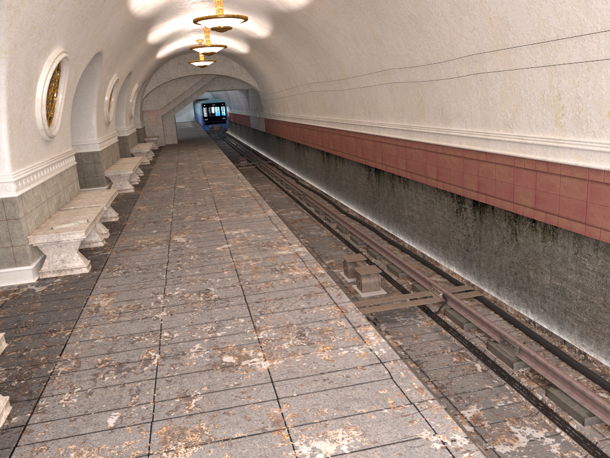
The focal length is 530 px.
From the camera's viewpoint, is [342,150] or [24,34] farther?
[342,150]

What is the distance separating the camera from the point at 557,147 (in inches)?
214

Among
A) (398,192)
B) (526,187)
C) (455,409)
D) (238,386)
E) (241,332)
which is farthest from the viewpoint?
(398,192)

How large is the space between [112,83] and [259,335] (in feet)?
32.9

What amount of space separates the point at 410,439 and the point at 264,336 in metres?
1.64

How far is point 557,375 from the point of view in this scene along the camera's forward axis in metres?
4.88

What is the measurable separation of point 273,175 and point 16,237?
1431 cm

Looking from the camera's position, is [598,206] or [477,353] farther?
[477,353]

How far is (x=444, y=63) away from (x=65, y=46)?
5.15 m

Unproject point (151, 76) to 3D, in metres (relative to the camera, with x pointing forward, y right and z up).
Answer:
(22.22, -6.48, 6.40)

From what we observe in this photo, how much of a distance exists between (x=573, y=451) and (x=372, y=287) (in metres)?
4.00

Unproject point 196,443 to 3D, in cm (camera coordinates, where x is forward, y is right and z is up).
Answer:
(290, -60, -118)

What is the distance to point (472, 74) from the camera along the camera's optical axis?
21.9 feet

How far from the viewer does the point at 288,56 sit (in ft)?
49.7

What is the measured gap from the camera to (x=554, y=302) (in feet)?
19.6

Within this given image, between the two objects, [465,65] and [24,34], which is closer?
[24,34]

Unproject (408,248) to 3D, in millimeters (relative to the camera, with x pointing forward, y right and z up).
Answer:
(9754, 1908, -357)

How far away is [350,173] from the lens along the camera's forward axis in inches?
512

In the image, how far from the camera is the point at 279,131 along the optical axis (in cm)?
2170

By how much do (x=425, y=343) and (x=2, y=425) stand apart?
452 centimetres

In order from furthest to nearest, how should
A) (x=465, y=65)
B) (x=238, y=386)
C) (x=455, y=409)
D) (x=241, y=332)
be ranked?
(x=465, y=65) > (x=455, y=409) > (x=241, y=332) > (x=238, y=386)

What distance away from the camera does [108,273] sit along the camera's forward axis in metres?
6.05

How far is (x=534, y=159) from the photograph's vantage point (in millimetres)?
5861
